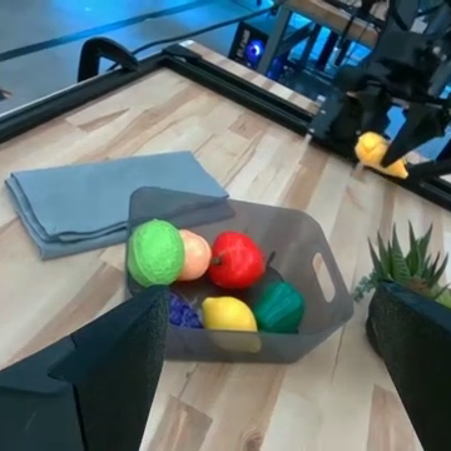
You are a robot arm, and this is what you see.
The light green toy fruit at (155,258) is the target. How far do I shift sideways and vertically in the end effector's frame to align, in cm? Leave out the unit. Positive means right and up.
(-7.1, -7.8)
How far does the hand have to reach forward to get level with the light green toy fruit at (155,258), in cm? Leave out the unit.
20.3
